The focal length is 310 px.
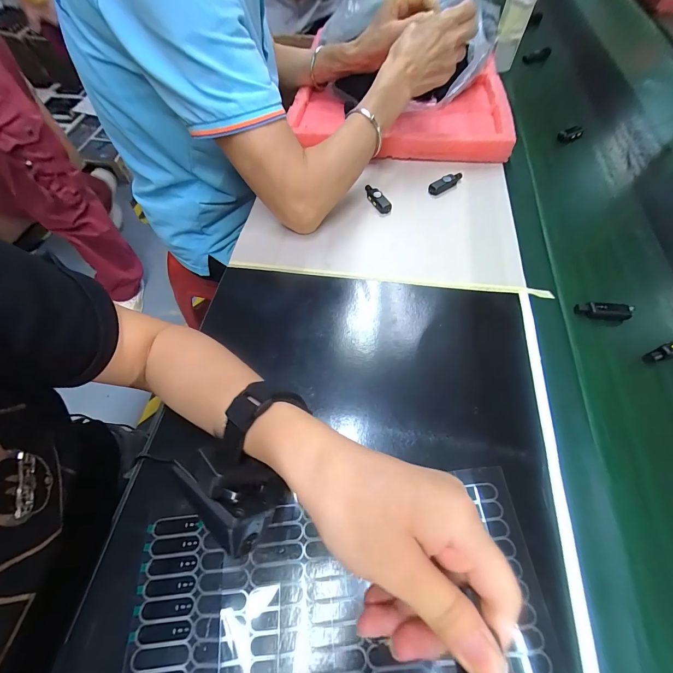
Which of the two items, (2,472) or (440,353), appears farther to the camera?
(440,353)

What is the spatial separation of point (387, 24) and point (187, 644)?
0.736m

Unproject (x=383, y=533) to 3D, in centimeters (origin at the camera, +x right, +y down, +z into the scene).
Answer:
(1.9, 7.8, 12.4)

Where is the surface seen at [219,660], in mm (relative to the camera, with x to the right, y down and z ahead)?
(-80, 223, 216)

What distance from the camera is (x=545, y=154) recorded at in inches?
20.81

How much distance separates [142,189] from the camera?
0.544m

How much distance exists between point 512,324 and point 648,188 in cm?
76.4

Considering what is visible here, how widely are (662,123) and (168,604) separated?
118.2cm

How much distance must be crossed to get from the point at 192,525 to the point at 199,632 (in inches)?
2.72

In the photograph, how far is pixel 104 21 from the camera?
316 millimetres

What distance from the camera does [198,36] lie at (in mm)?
282

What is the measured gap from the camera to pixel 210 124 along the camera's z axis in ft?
1.077

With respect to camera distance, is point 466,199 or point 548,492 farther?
point 466,199

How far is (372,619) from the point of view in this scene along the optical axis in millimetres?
143

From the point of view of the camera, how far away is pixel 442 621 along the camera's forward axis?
0.397ft

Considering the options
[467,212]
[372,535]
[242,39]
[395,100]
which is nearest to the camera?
[372,535]

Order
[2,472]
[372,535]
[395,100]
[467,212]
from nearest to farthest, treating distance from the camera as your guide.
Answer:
[372,535] → [2,472] → [395,100] → [467,212]

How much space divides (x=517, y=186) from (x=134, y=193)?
0.650m

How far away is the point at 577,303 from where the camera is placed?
0.365 m

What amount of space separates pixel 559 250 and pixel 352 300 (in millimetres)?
288

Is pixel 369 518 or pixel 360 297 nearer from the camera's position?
pixel 369 518

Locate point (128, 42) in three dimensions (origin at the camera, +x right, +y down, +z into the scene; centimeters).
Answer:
(-20.4, -28.8, 30.7)

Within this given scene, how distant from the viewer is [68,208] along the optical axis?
0.921 metres
